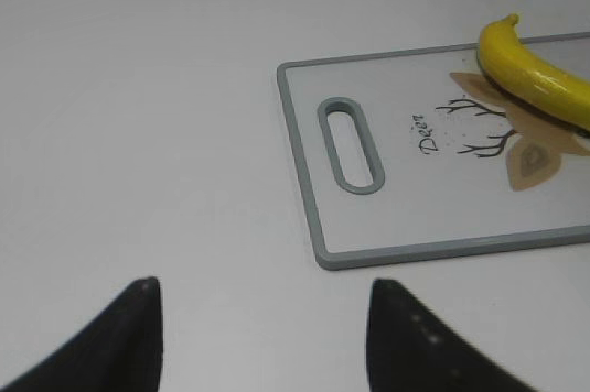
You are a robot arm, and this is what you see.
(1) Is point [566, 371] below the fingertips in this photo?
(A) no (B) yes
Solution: B
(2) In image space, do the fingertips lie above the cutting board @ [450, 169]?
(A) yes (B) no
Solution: B
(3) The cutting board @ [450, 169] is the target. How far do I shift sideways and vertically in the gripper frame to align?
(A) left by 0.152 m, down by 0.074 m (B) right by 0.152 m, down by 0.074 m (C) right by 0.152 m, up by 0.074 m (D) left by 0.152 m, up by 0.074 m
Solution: B
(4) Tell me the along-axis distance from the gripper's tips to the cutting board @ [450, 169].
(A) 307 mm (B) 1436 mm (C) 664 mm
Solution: A
